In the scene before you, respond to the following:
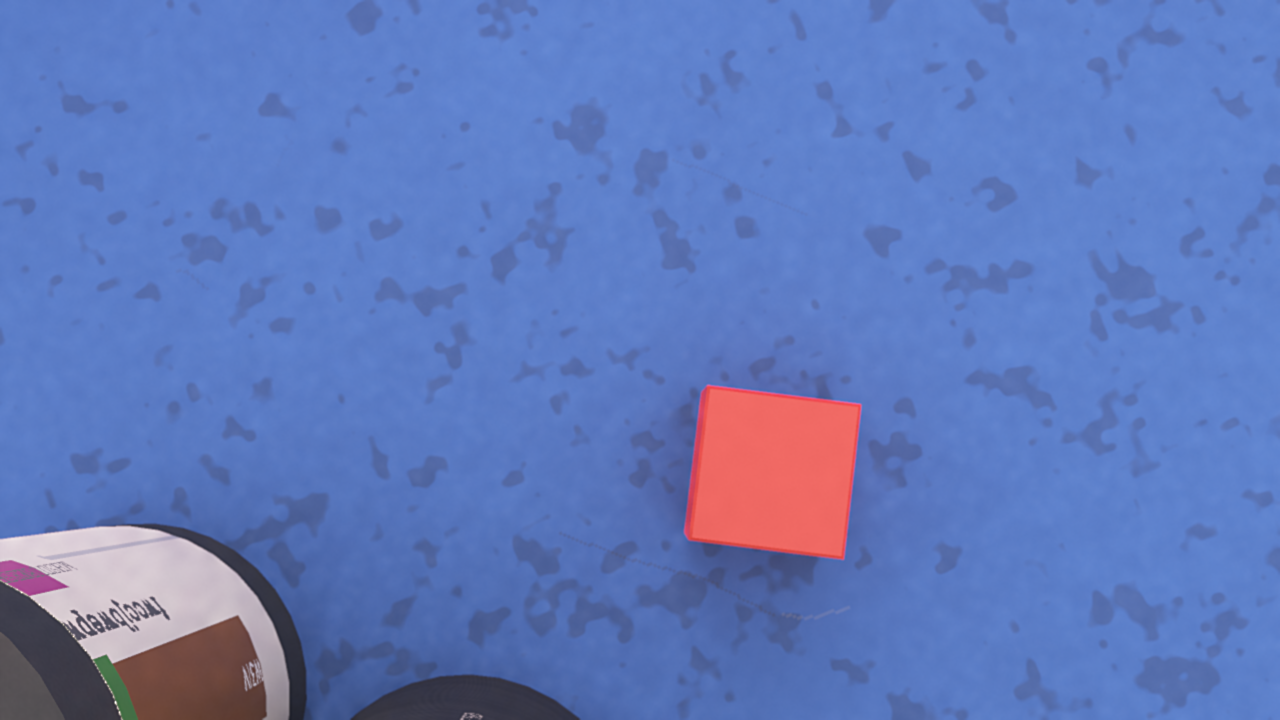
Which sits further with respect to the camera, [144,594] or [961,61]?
[961,61]

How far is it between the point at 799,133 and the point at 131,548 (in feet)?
0.504

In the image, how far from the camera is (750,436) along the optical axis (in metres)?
0.267

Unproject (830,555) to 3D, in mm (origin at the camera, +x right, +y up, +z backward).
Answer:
(35, -36, -266)

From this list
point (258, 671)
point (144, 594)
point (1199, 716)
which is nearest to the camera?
point (144, 594)

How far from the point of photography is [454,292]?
0.979 ft

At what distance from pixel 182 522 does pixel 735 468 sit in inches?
4.55

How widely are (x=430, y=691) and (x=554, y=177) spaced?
107mm

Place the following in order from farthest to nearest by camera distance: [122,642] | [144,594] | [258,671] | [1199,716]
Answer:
1. [1199,716]
2. [258,671]
3. [144,594]
4. [122,642]

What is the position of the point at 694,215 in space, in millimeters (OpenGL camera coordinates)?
(11, 30, -299)

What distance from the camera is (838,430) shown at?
267mm

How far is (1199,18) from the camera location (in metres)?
0.302

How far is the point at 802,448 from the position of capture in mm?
267

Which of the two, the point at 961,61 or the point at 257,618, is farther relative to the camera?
the point at 961,61

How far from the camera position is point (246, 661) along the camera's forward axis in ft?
0.836

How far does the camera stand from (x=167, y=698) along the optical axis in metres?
0.213

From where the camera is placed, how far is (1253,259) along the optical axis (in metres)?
0.298

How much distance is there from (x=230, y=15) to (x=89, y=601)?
0.142m

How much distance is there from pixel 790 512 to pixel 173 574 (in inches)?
4.34

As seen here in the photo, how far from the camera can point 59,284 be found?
11.76 inches

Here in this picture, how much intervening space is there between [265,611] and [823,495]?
110mm

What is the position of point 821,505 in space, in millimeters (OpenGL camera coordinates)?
(34, -27, -266)
